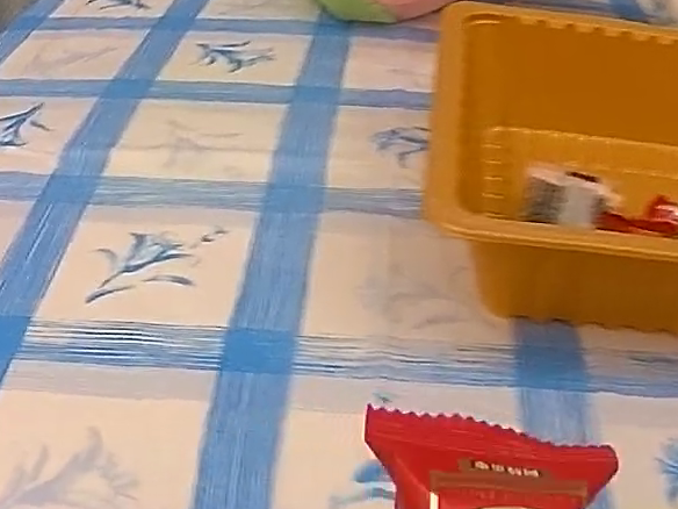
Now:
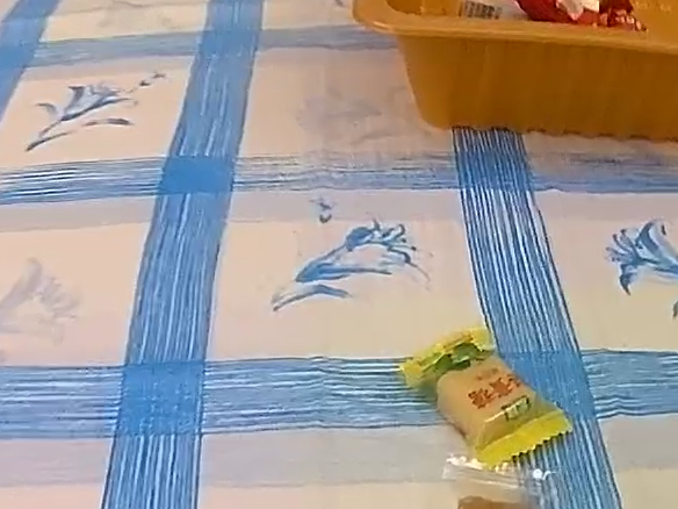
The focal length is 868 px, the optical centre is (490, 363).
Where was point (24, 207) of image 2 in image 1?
[84, 367]
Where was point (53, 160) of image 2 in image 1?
[114, 317]
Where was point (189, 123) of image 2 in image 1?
[251, 291]
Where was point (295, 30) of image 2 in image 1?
[359, 192]
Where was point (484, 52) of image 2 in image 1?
[552, 258]
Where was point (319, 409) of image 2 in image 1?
out of view
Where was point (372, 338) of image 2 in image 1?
out of view
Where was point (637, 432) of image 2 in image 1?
out of view
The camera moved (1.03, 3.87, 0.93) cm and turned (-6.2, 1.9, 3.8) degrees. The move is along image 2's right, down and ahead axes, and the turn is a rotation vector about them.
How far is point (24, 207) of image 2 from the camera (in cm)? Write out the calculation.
Match in image 1: (84, 367)
Lens distortion: too large to triangulate
Depth ≈ 29.2 cm
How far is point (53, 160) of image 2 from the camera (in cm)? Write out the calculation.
Match in image 1: (114, 317)
Lens distortion: too large to triangulate
Depth ≈ 31.2 cm
